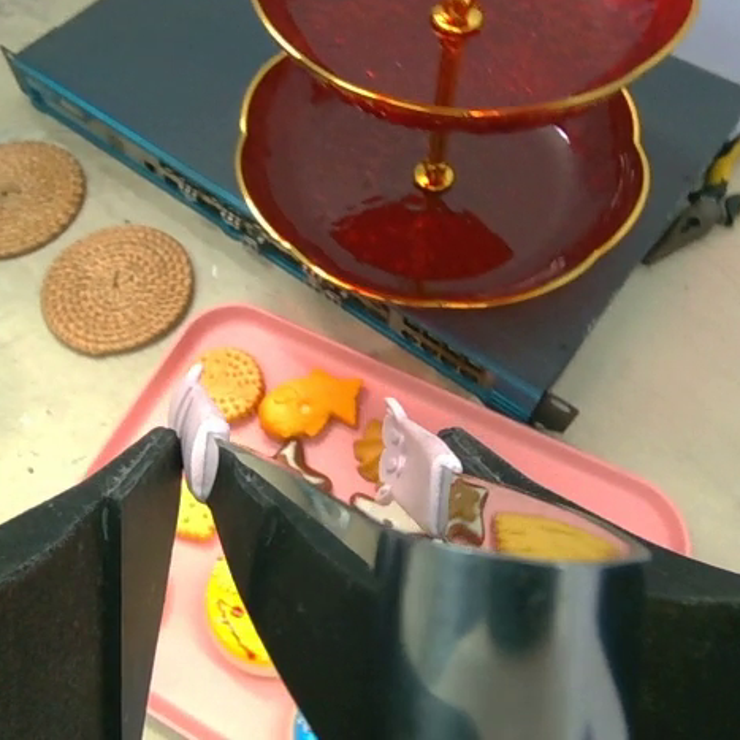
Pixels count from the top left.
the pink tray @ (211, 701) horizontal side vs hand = left
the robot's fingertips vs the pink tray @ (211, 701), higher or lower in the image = higher
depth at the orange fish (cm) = 38.6
